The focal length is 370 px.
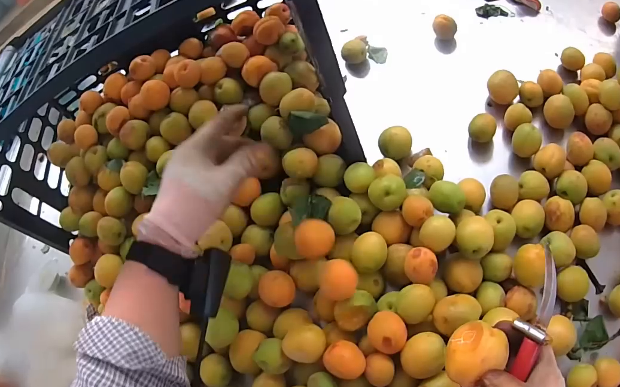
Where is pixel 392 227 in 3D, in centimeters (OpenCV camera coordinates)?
(9.7, 3.9, 42.6)

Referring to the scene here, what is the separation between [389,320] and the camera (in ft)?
1.105

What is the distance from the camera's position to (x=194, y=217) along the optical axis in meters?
0.322

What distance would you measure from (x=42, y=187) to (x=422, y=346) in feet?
1.821

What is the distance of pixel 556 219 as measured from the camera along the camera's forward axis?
1.216 ft

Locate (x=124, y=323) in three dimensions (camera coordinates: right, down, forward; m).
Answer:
(-0.155, 0.107, 0.266)

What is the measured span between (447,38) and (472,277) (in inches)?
16.46

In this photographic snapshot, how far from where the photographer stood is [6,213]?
0.383 metres

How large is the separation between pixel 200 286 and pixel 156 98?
287mm

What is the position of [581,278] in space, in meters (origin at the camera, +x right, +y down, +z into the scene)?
(0.315, 0.089, 0.331)

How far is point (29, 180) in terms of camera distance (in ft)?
1.407

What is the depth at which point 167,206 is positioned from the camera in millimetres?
321

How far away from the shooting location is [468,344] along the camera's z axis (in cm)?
23.6

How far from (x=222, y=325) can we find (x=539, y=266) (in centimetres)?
36.6

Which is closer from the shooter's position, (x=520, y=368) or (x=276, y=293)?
(x=520, y=368)

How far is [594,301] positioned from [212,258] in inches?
17.98

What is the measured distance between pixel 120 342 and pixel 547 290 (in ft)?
1.125

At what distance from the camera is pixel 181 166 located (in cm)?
33.2

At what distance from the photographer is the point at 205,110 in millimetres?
477
